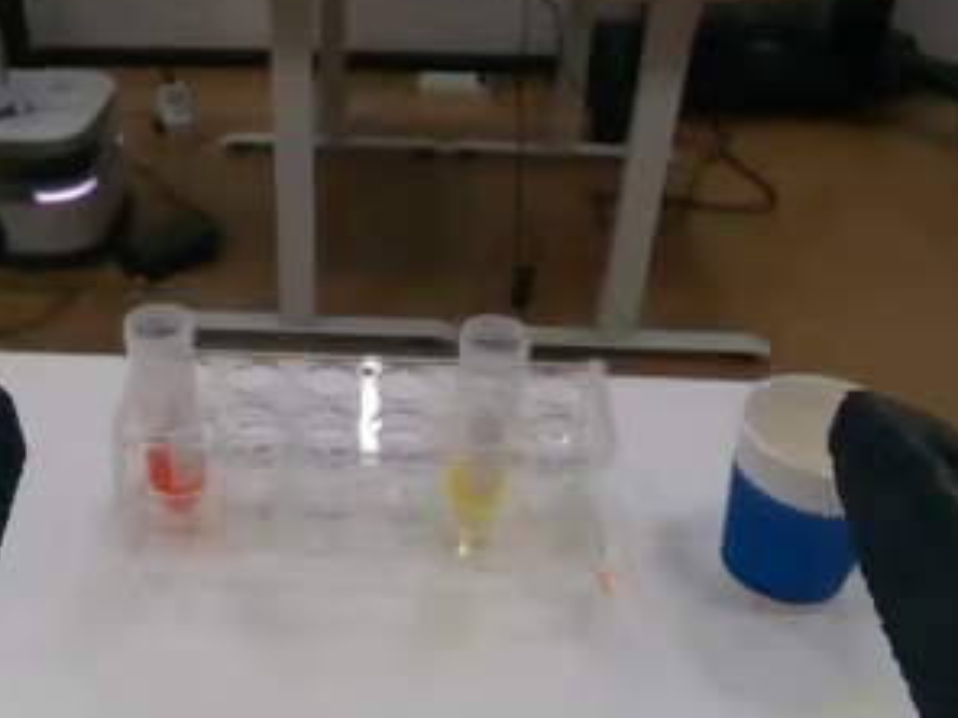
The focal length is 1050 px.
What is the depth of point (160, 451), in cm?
50.0
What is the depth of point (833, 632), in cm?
49.0
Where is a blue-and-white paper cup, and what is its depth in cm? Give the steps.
Location: (784, 525)
Endpoints: (787, 603), (791, 376)
Size in pixels = sqrt((791 - 787)^2 + (603 - 376)^2) = 227 px
Actual size ≈ 10.6 cm
Distance from the camera = focal length * actual size / size in pixels = 1050 * 10.6 / 227 = 49.0 cm
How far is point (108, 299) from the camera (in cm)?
215.3
